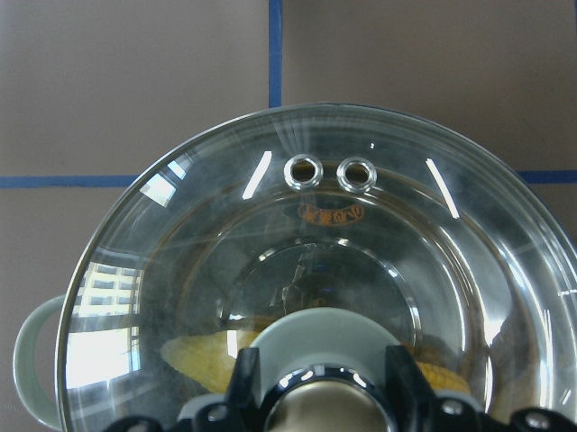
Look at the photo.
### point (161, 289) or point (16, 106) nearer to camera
point (161, 289)

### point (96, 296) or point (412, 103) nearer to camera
point (96, 296)

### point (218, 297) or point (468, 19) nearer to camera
point (218, 297)

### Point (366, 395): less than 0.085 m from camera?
no

